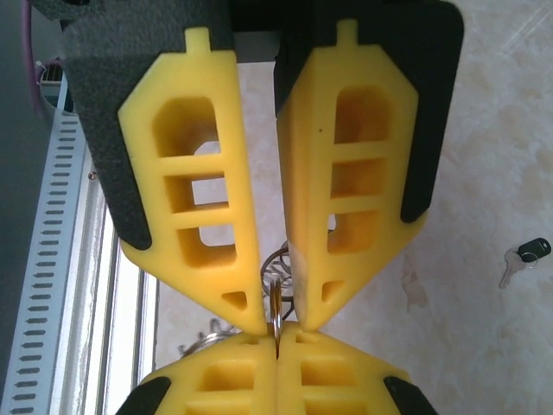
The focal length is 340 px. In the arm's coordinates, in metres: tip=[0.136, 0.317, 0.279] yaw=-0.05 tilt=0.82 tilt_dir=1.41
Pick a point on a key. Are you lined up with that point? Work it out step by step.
Key: pixel (524, 258)
Going straight down, the gripper lands at: (245, 339)
Offset right in the image ≈ 0.330 m
Offset up in the image ≈ 0.088 m
Image right, in the arm's axes = (cos(yaw), sin(yaw)) = (cos(-0.05), sin(-0.05)) = (0.999, -0.050)
Image up, in the arm's axes = (-sin(yaw), cos(yaw)) = (0.050, 0.999)
Move = offset right × image right + offset up × image up = 0.330 × (0.999, -0.050) + 0.088 × (0.050, 0.999) = (0.334, 0.071) m
Target = tip + move = (0.136, 0.317) + (0.334, 0.071) = (0.470, 0.388) m
Distance to move = √(0.334² + 0.071²) = 0.341 m
Lined up (within 0.02 m)? 0.341 ≥ 0.02, so no
